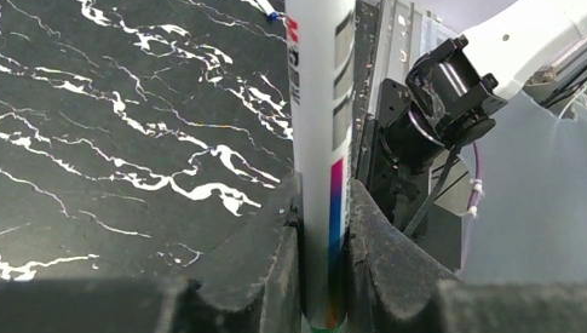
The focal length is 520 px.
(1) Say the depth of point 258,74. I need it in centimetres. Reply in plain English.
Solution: The estimated depth of point 258,74 from the camera is 54.7 centimetres.
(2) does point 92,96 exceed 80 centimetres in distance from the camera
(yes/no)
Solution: No.
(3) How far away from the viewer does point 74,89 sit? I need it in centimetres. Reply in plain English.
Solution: Seen from the camera, point 74,89 lies at a depth of 44.8 centimetres.
